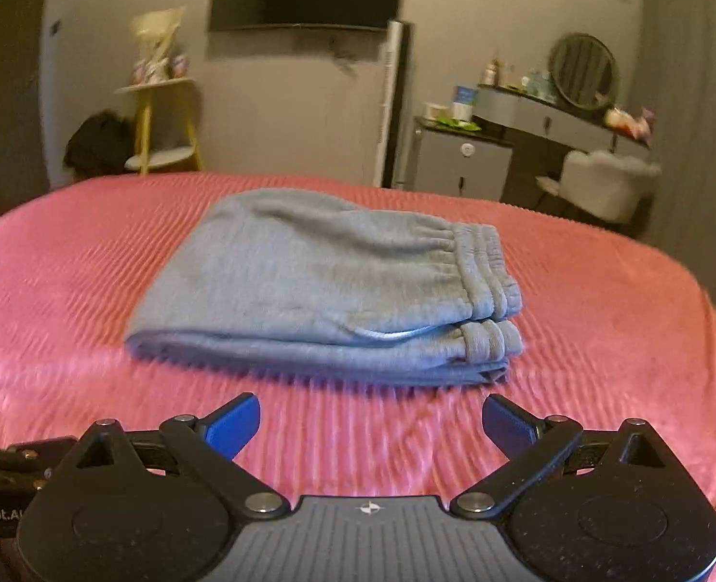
please estimate depth for pixel (594, 73)
Answer in cm.
Approx. 139.7 centimetres
Who's farther from the camera here, the pants @ (327, 285) or pixel (414, 418)?
The pants @ (327, 285)
What's the range from the camera to pixel (392, 300)? Answer in cm.
Approx. 32.7 centimetres
What's the camera's distance to the bedspread @ (607, 323)? Answer in cm.
Approx. 39.2 centimetres
Find the distance between pixel (148, 99) and the camera. Answer in cm.
Approx. 138.7 centimetres
